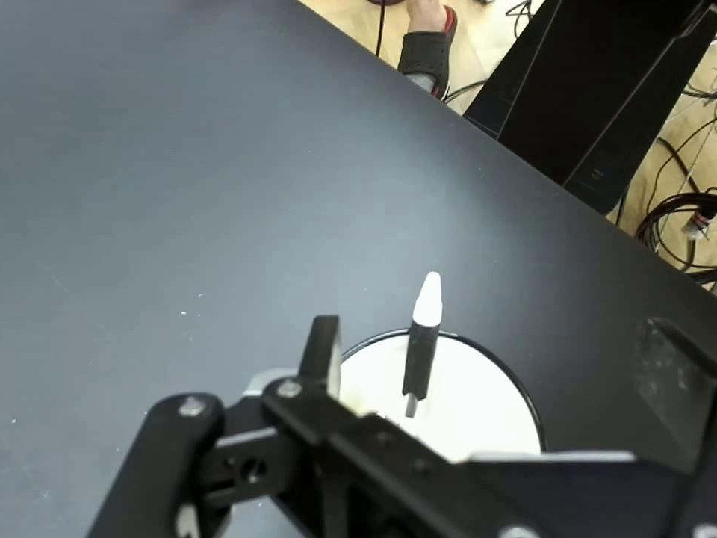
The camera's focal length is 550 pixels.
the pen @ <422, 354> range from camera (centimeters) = 20.8
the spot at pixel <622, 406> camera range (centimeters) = 29.9
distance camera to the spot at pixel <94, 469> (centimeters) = 28.0
